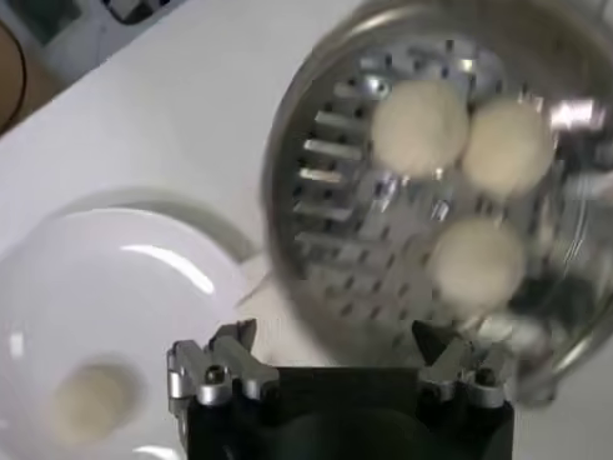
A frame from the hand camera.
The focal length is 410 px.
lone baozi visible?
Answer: yep
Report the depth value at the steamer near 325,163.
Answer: The depth is 331 mm.
